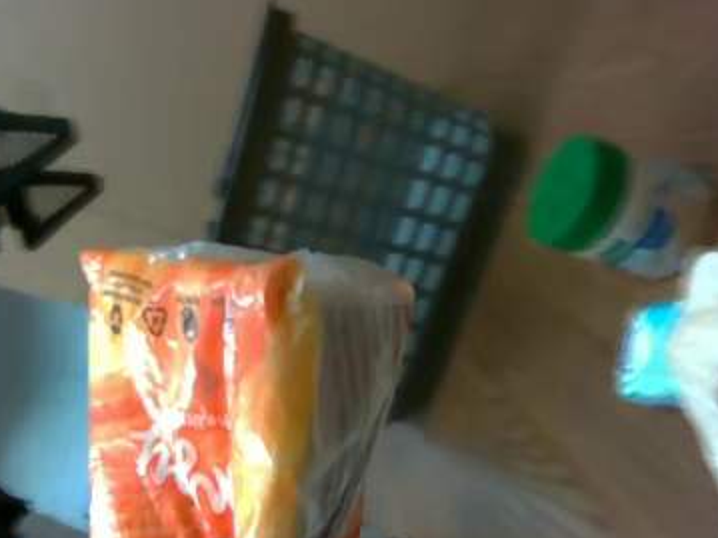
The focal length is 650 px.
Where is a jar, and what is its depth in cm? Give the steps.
Position in the image: (619, 209)
Endpoints: (537, 180), (702, 235)
Size in pixels = sqrt((702 - 537)**2 + (235 - 180)**2) = 174 px
Physical size ~ 9.5 cm
Distance = focal length * physical size / size in pixels = 650 * 9.5 / 174 = 35.5 cm
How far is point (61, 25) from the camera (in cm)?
87.0
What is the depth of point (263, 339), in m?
0.086
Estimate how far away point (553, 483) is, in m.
0.437
